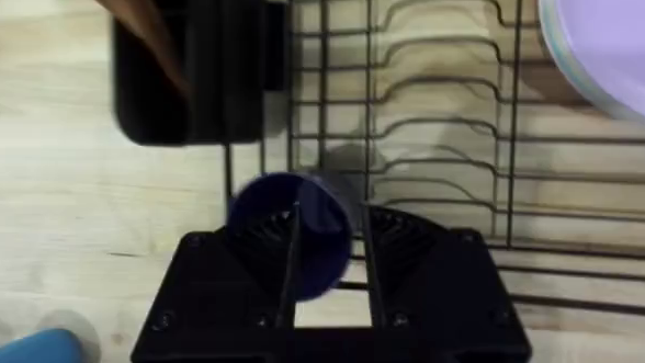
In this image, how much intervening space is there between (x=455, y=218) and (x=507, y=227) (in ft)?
0.129

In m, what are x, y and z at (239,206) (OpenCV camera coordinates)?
(-0.049, 0.015, 0.238)

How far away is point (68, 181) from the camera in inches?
15.63

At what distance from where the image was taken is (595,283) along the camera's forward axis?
31.2 centimetres

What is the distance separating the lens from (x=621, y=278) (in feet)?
1.009

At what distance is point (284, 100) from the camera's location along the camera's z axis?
1.135ft

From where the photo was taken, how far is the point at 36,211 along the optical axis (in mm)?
407

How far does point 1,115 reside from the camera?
0.406 meters

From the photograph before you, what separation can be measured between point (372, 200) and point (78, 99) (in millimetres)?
297

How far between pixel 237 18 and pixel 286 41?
5.5cm

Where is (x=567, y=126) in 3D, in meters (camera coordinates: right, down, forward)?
(0.188, -0.042, 0.305)

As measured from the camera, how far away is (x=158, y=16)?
0.218 metres

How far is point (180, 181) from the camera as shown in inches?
14.71

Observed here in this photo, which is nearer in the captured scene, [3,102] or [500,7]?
[500,7]

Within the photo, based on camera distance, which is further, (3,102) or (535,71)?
(3,102)

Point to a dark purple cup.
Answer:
[324,248]

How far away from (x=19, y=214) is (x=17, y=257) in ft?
0.148
